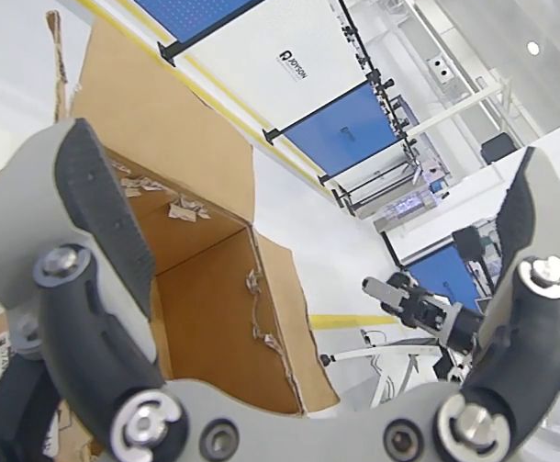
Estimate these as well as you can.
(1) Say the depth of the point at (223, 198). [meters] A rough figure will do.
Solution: 0.54 m
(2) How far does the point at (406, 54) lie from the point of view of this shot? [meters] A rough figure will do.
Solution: 7.95 m
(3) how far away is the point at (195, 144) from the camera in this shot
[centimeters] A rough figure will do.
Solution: 50 cm
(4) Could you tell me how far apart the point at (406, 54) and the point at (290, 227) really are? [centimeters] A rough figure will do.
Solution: 602 cm
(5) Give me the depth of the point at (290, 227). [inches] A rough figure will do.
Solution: 140 in
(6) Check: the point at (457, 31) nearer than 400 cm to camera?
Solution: no
